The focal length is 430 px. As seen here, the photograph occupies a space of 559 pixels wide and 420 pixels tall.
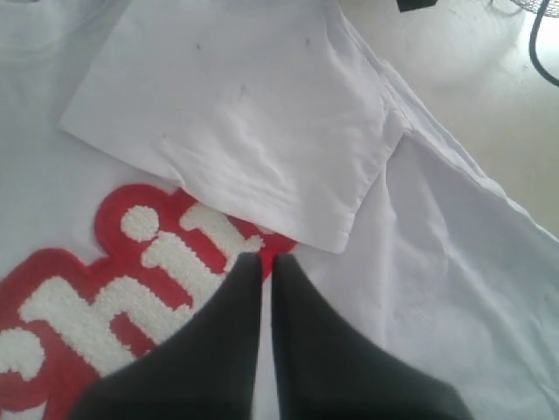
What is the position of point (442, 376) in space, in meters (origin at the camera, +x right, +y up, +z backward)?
(0.103, -0.117, -0.272)

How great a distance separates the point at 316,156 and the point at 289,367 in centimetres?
18.8

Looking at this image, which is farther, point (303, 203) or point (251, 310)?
point (303, 203)

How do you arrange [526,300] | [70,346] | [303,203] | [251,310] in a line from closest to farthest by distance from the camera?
[251,310], [70,346], [303,203], [526,300]

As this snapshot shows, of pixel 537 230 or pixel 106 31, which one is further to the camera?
pixel 537 230

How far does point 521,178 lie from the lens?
1.187 ft

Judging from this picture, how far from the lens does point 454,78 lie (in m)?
0.353

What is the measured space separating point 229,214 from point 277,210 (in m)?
0.028

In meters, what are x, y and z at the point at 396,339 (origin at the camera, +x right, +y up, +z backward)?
(0.072, -0.090, -0.261)

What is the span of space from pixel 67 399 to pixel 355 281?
15.2 centimetres

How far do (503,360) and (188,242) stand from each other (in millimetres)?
239

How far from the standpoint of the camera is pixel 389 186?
0.275 metres

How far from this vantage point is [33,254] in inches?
6.83

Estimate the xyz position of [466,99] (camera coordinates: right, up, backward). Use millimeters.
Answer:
(154, 74, -354)

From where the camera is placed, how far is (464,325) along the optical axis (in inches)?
11.43

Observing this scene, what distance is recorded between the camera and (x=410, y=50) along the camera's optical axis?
0.338 m

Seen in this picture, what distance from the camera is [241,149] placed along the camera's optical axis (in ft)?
0.750

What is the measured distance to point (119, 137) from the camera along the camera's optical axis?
0.654 feet

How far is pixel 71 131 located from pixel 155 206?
49 millimetres

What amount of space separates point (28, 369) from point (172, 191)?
92mm

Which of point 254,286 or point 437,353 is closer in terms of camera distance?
point 254,286

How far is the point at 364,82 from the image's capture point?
0.276 metres

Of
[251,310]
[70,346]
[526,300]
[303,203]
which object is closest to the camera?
[251,310]
